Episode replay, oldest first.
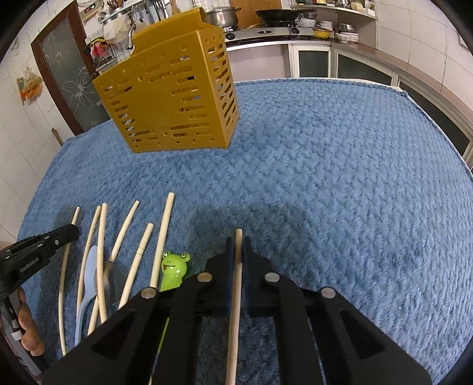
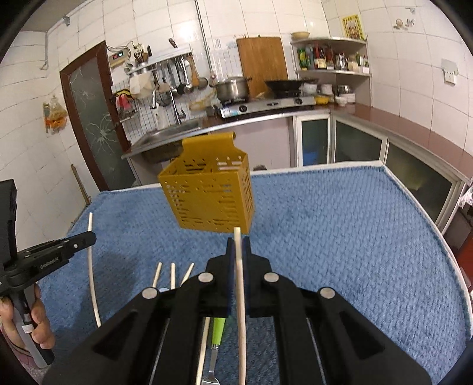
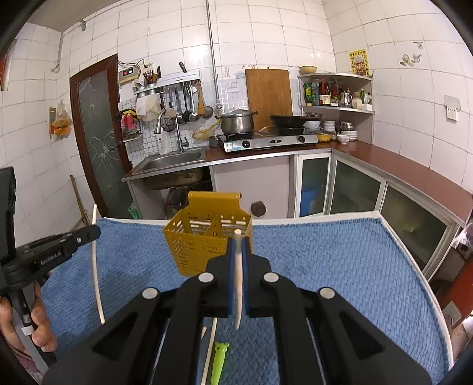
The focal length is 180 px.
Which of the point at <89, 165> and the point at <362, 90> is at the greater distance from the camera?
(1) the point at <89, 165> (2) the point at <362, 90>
1

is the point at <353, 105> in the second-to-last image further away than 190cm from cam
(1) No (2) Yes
1

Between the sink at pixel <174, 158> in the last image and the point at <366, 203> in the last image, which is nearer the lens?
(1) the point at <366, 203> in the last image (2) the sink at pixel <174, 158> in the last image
1

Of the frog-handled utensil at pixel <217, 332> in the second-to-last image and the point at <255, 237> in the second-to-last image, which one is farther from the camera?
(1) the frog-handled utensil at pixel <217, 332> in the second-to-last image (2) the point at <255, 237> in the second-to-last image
2

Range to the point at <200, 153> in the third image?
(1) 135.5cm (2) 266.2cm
1

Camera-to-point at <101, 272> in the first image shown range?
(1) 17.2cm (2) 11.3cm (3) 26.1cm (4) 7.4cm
2

